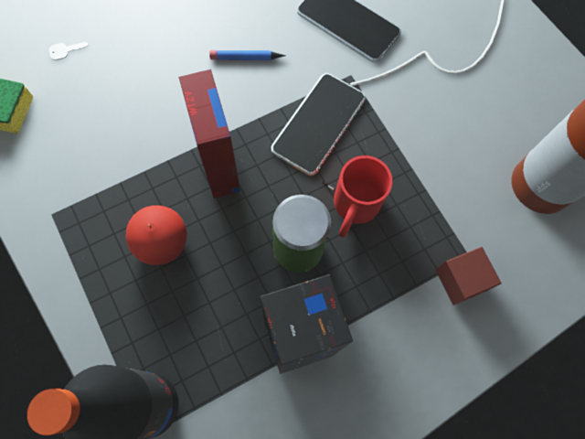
closer one? the box at pixel column 304, row 323 / the marker at pixel column 244, row 55
(A) the marker (B) the box
B
What is the depth value of the key at pixel column 64, row 49?
(A) 19.4 inches (B) 32.0 inches
B
Pixel column 148, row 250 closer than 10 inches to the lens?
(A) Yes (B) No
B
what is distance of pixel column 432, row 105 to the camera
(A) 65.4 inches (B) 31.6 inches
B
If you measured from the camera, would pixel column 412, row 36 or pixel column 213, row 298 be closer?
(A) pixel column 213, row 298 (B) pixel column 412, row 36
A
Give me the depth of pixel column 511, row 66.
(A) 32.6 inches (B) 54.8 inches (C) 11.6 inches (D) 19.4 inches
A
Work out how far pixel column 130, row 14 is from the camera's viewpoint.
(A) 17.5 inches (B) 33.0 inches
B
